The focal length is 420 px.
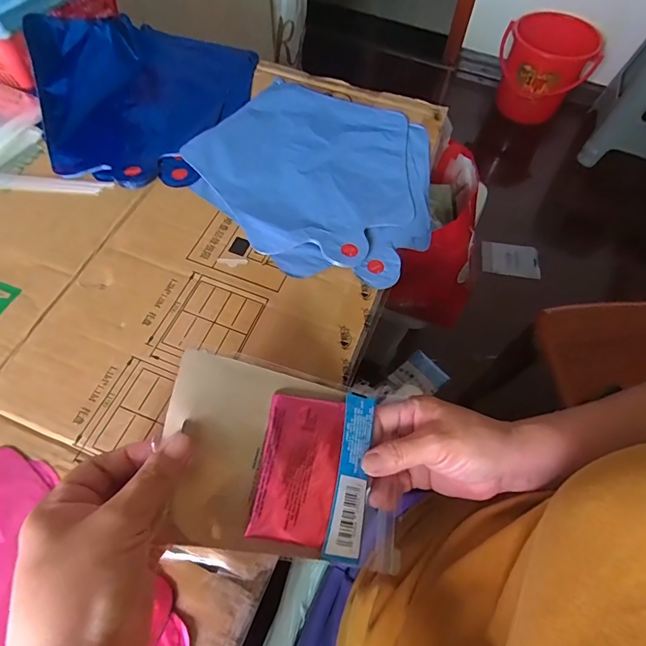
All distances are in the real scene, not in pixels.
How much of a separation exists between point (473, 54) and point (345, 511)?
2.289 metres

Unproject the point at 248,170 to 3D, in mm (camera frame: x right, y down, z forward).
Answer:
(-77, -157, 428)

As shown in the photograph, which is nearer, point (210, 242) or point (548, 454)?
point (548, 454)

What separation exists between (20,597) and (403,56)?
2322 mm

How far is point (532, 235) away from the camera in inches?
68.78

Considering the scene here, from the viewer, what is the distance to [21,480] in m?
0.281

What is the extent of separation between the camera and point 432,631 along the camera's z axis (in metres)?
0.274

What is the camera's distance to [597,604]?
170 mm

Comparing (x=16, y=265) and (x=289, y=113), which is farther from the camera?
(x=289, y=113)

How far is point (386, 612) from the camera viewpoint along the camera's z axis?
1.026ft

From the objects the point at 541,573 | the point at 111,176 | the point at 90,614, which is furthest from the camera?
the point at 111,176

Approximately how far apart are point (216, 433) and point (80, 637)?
0.112 m

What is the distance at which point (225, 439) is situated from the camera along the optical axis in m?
0.262

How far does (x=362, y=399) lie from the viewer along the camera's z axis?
31.8 centimetres

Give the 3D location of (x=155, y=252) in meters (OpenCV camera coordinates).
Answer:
(-0.151, -0.064, 0.375)

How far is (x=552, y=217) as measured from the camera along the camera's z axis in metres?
1.736

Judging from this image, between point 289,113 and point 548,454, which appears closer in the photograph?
point 548,454

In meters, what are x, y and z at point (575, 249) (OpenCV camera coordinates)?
(1.071, -0.313, 1.762)

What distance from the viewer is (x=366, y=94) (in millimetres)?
499

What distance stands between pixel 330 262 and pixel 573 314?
59.7 cm

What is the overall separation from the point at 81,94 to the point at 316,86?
0.266 m

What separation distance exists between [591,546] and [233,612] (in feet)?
0.666

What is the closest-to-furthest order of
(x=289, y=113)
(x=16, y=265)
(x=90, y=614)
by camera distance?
1. (x=90, y=614)
2. (x=16, y=265)
3. (x=289, y=113)
